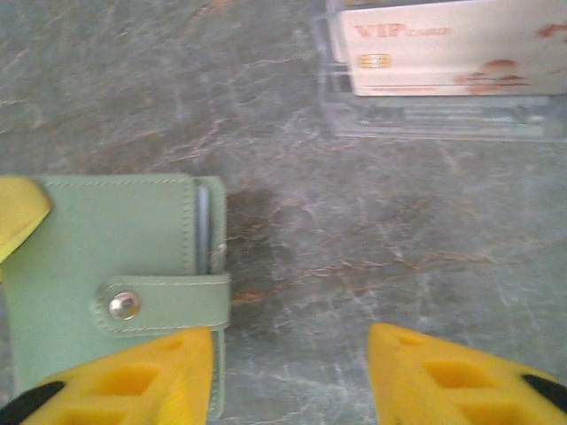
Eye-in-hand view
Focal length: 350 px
In image terms, the vertical direction the pale VIP card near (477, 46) must move to reach the wallet is down.
Compared with the jaws, the wallet is further to the left in the image.
direction to move the wallet to reach the pale VIP card, left or right: right
